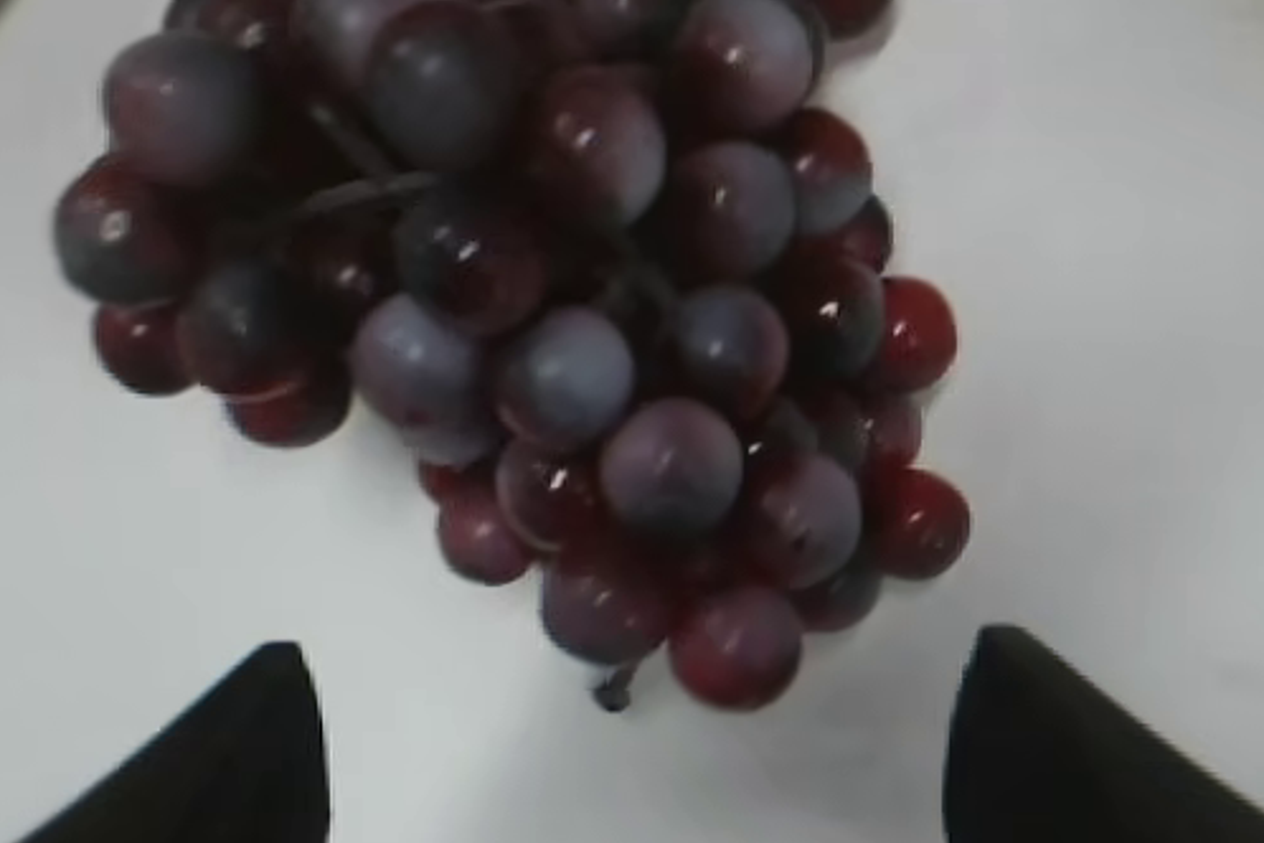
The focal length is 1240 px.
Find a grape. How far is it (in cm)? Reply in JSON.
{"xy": [574, 300], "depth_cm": 14.8}
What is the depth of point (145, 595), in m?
0.223
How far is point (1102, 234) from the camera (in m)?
0.207
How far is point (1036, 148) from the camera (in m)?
0.205
